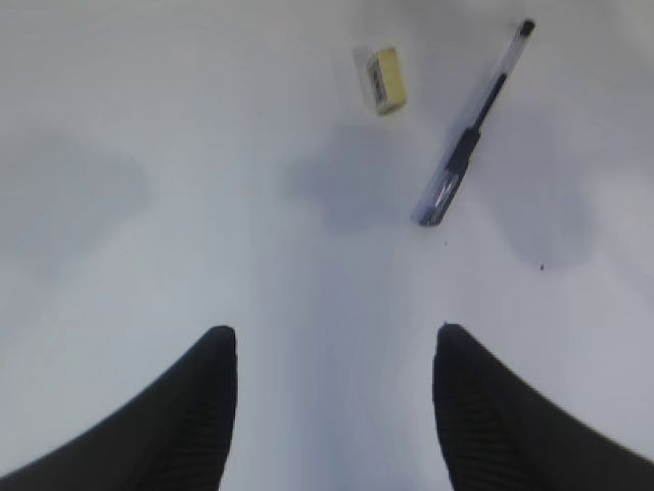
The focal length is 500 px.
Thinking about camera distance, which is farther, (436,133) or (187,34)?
(436,133)

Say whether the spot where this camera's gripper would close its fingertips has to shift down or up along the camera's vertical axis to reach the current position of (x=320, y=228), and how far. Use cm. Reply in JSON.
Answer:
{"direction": "up", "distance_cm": 3.2}

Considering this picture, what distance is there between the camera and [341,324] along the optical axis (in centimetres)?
30.3

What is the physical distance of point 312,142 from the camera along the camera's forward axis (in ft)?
0.998

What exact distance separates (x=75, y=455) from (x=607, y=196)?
35.9 centimetres

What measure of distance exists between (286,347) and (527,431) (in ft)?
0.754

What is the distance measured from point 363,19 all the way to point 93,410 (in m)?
0.275

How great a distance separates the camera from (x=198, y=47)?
0.293 metres

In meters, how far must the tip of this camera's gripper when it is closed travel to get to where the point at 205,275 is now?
0.183

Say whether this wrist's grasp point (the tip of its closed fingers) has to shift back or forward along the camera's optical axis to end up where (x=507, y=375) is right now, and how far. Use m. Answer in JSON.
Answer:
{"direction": "back", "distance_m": 0.027}

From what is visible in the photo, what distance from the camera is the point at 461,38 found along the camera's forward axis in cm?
32.7

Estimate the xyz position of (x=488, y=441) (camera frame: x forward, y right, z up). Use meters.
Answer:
(0.086, 0.027, -0.036)

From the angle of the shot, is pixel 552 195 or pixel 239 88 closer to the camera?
pixel 239 88

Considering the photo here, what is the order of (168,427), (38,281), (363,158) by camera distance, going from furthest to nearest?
(363,158) → (38,281) → (168,427)

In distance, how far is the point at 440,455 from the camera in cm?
31.2

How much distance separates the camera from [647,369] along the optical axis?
1.133 feet

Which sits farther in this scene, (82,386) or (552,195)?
(552,195)

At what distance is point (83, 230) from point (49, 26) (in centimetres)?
11.3

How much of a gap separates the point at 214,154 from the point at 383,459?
0.681 ft

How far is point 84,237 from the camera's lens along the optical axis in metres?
0.277

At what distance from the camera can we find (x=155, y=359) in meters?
0.281

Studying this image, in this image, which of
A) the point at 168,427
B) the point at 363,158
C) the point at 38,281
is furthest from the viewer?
the point at 363,158

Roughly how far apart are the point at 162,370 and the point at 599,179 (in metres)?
0.304

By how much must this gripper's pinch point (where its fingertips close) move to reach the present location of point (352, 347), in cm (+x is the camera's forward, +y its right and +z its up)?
(18.3, 1.3, -4.0)

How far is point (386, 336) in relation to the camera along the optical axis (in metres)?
0.309

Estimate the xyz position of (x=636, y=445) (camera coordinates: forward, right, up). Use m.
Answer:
(0.341, 0.208, -0.146)

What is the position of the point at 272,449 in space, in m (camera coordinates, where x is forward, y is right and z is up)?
(0.291, -0.032, -0.127)
